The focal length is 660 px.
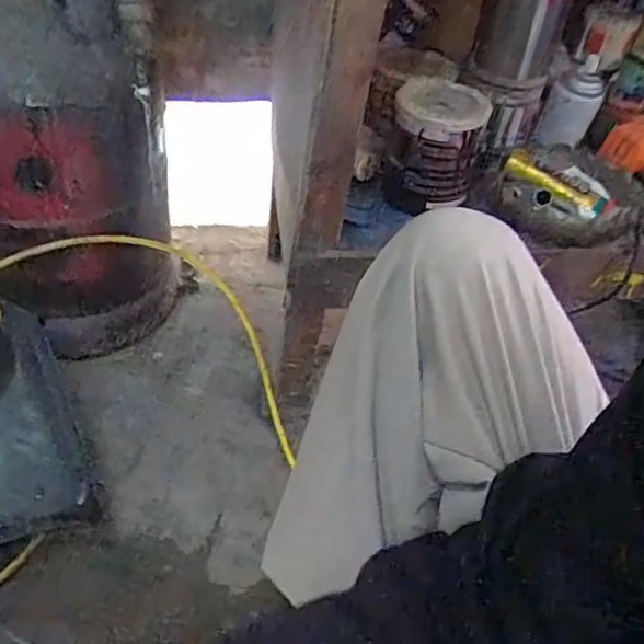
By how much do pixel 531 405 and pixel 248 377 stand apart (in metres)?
0.597

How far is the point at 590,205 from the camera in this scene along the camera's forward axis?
80.6 centimetres

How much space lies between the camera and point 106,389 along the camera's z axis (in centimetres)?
89.9

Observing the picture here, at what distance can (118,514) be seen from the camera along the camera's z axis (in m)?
0.796

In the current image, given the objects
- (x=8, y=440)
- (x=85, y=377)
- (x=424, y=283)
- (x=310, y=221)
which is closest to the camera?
(x=424, y=283)

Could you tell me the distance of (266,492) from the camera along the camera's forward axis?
0.867 m

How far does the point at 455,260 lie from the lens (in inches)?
17.87

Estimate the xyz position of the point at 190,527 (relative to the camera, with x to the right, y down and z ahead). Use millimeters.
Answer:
(-163, 254, 812)

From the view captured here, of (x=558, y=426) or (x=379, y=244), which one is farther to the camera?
(x=379, y=244)

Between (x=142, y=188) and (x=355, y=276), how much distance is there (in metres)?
0.309

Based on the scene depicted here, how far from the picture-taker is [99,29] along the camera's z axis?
2.307 feet

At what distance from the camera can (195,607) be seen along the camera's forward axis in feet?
2.464

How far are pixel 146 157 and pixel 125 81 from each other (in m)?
0.114

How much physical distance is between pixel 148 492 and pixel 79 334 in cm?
26.8

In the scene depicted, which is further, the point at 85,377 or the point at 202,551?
the point at 85,377

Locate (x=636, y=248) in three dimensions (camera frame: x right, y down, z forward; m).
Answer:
(0.400, -0.094, 0.834)

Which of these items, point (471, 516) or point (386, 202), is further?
point (386, 202)

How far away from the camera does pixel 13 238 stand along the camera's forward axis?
0.821 metres

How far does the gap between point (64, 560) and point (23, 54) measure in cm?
56.3

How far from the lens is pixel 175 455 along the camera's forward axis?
2.873 ft

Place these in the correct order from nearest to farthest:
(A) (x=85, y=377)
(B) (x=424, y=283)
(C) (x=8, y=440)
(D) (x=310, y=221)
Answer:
(B) (x=424, y=283) → (D) (x=310, y=221) → (C) (x=8, y=440) → (A) (x=85, y=377)

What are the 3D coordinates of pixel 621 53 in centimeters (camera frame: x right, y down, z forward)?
(42.0, -37.7, 92.2)

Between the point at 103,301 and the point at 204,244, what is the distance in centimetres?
28.6
